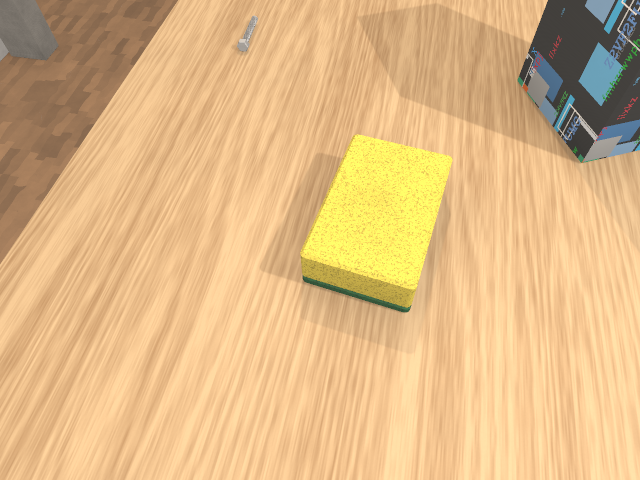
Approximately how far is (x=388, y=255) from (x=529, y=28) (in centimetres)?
30.4

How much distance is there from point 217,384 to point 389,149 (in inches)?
6.99

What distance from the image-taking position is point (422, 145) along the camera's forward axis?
0.358 meters

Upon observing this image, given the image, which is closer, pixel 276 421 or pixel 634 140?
pixel 276 421

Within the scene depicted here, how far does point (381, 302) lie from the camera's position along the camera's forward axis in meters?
0.280

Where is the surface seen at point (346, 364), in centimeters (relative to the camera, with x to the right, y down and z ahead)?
(1.5, 6.8, 26.5)

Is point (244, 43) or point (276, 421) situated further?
point (244, 43)

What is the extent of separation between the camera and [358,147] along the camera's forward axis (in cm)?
31.4

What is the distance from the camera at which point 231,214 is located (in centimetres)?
32.5

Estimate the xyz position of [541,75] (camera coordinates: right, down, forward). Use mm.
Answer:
(168, -124, 365)

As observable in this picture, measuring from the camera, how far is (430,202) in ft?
0.944

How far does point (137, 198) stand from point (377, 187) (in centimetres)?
16.6

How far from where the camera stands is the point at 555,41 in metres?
0.342

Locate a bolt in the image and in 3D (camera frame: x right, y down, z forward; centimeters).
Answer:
[247, 35], at (-6.4, -18.2, 42.8)

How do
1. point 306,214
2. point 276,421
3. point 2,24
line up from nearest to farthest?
point 276,421, point 306,214, point 2,24

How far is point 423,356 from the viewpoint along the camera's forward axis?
267 mm

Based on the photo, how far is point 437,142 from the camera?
359 millimetres

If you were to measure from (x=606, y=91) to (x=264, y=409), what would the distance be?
285 millimetres
